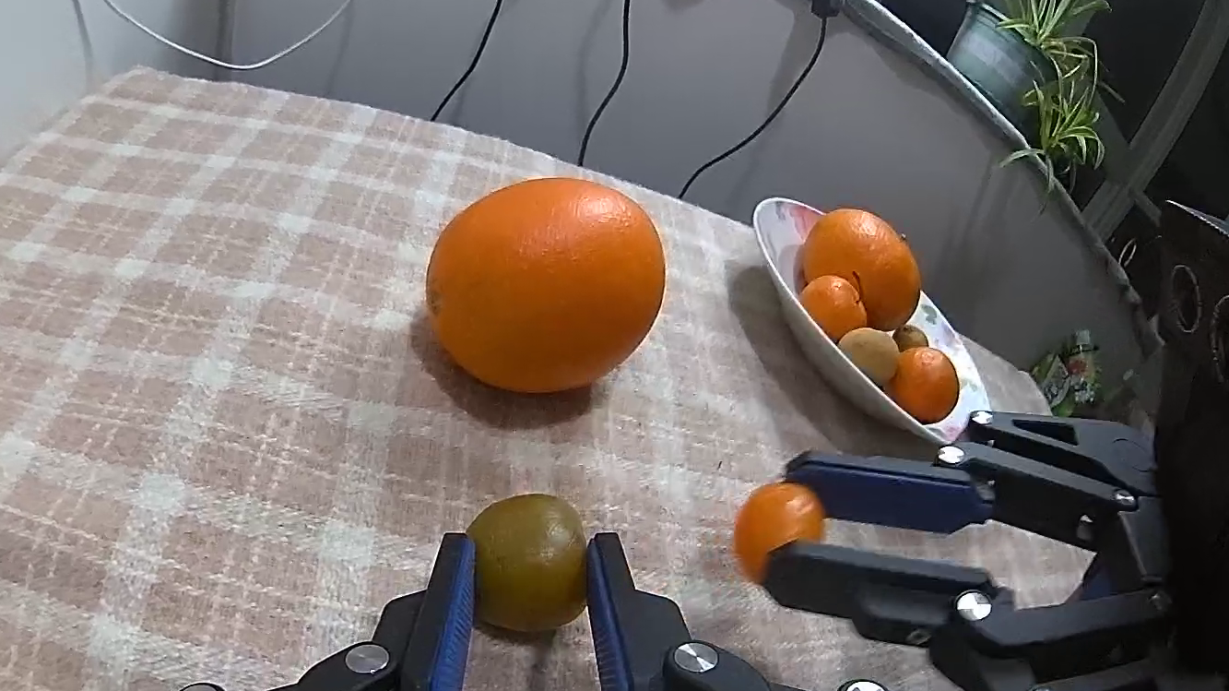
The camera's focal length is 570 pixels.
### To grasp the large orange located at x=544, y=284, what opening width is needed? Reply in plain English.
Approximately 6.9cm.

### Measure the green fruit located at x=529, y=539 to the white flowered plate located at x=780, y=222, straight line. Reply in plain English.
24.8cm or so.

